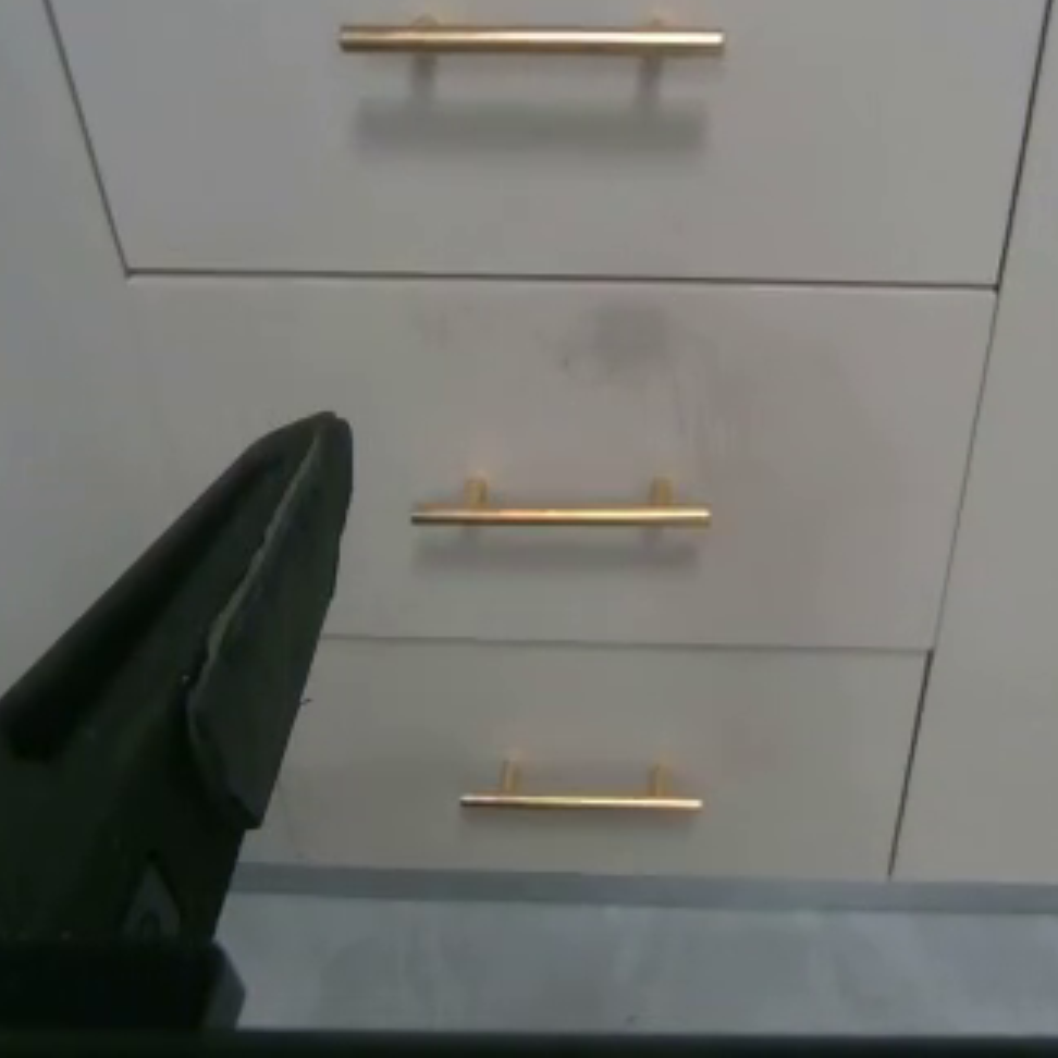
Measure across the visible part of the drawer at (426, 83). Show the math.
Real size: about 38.6 cm
Opposite edges: (76, 83), (1030, 83)
Apparent size = 1030 - 76 = 954 px
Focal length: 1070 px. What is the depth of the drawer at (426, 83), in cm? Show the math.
Distance = focal length * real size / apparent size = 1070 * 38.6 / 954 = 43.3 cm
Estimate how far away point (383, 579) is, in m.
0.60
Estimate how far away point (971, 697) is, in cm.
63.8
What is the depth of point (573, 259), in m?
0.48
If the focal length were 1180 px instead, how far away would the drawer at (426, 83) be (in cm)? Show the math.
Distance = focal length * real size / apparent size = 1180 * 38.6 / 954 = 47.7 cm
